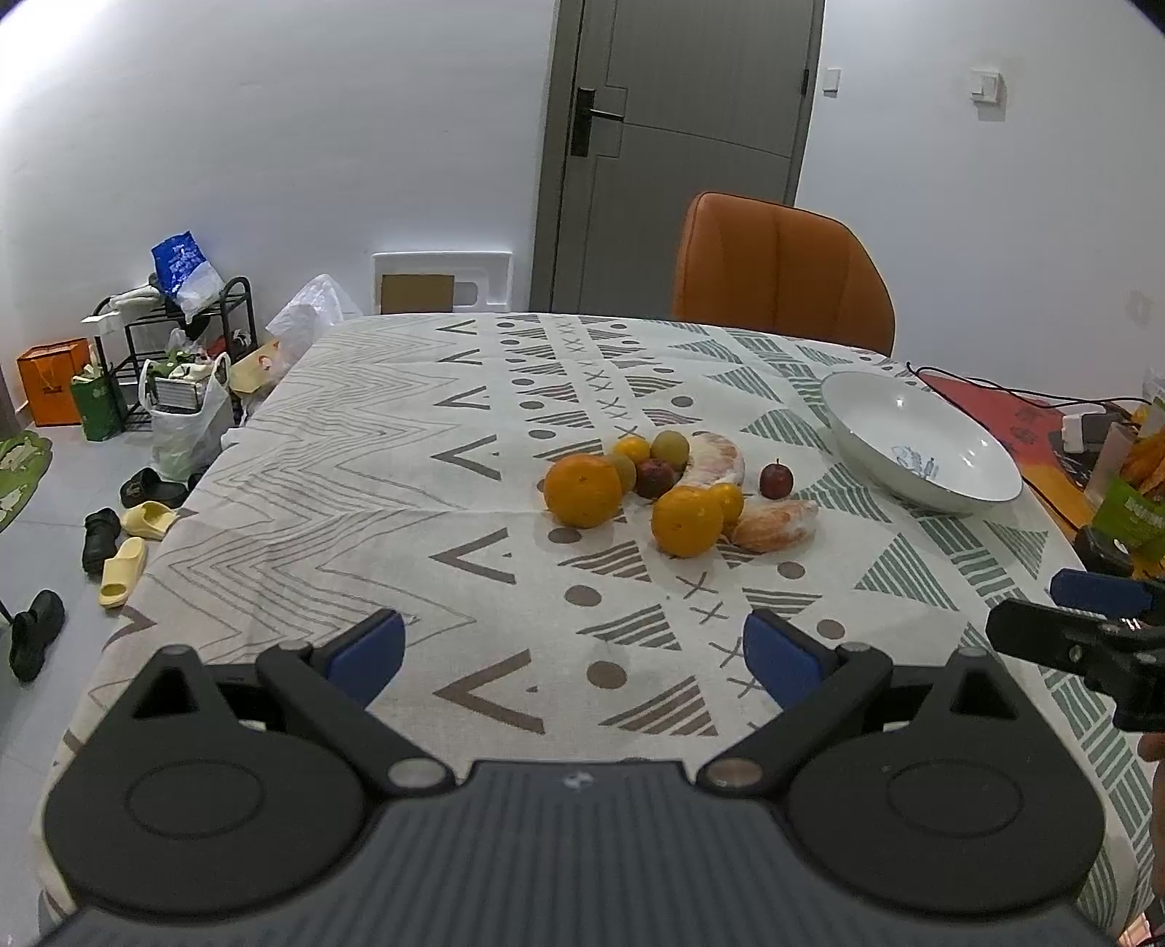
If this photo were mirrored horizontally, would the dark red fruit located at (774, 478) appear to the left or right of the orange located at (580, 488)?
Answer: left
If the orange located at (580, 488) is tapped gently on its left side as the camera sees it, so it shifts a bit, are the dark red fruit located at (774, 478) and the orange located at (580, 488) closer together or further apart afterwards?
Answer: closer together
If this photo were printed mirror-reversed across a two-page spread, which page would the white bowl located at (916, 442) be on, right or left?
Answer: left
